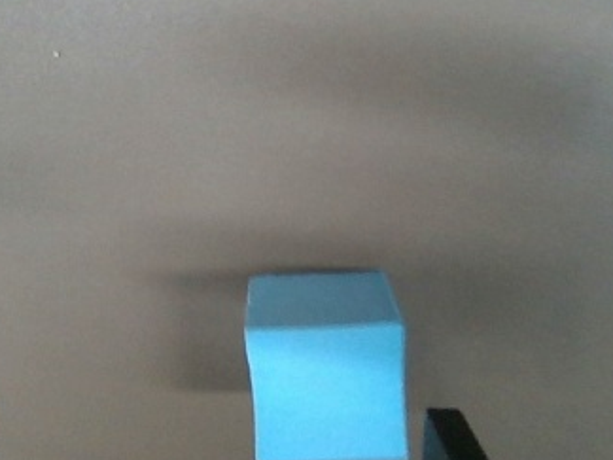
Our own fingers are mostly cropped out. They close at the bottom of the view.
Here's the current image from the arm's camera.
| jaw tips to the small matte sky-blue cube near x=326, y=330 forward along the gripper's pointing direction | 12 cm |
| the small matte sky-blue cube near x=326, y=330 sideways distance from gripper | right: 4 cm |
